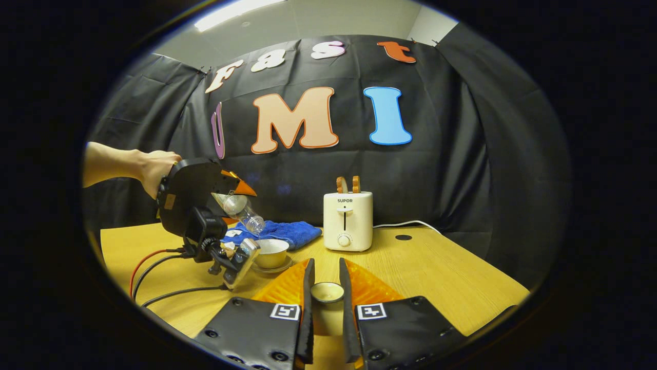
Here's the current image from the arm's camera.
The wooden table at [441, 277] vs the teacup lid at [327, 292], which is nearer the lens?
The teacup lid.
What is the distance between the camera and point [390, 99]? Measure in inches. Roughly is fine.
~22 inches.
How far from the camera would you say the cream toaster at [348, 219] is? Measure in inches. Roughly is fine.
~16 inches.
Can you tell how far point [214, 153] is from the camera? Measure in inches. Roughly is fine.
~29 inches.
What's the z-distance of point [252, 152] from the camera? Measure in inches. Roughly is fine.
~26 inches.
